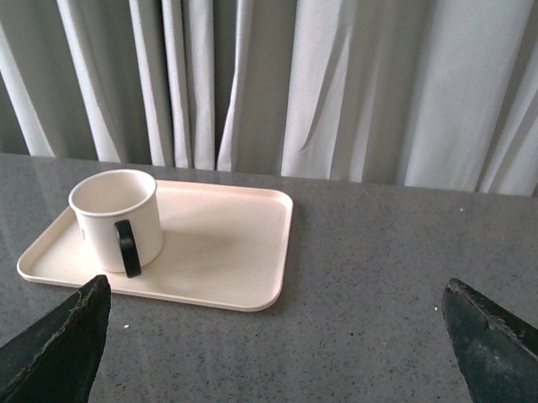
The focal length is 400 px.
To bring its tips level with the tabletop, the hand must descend 24.4 cm.
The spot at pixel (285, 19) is 23.3 cm above the tabletop.
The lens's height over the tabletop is 31.7 cm.
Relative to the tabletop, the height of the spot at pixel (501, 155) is 7.1 cm.
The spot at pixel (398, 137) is 7.0 cm above the tabletop.
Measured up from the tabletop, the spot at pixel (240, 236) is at 0.0 cm.
